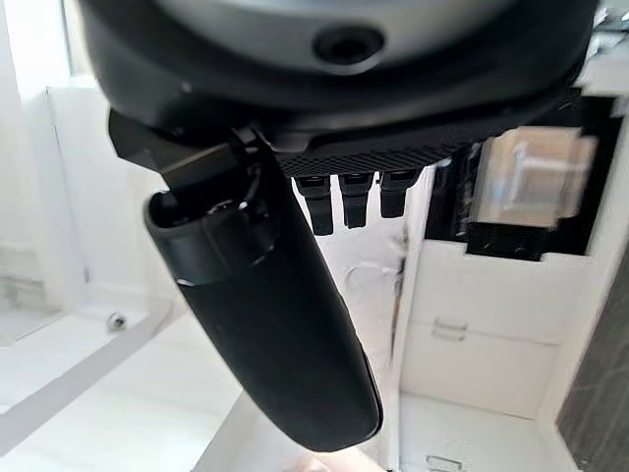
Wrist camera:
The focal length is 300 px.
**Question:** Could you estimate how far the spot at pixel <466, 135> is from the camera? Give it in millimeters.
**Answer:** 59 millimeters.

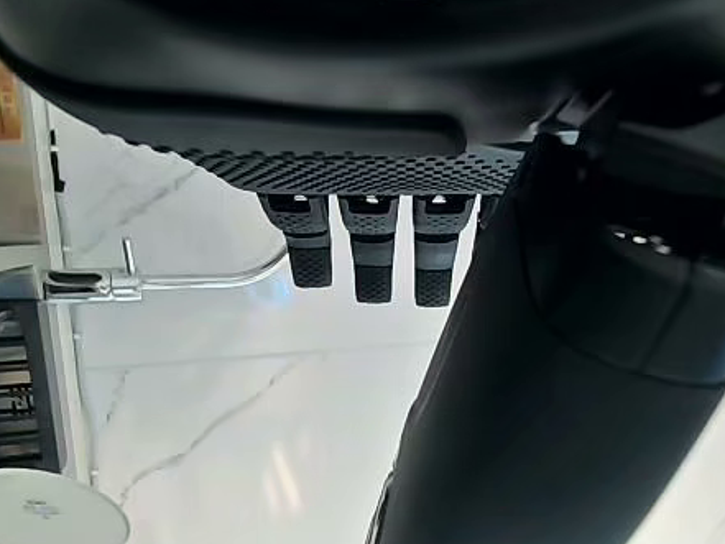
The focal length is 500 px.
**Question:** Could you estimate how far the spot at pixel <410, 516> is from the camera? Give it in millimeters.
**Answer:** 84 millimeters.

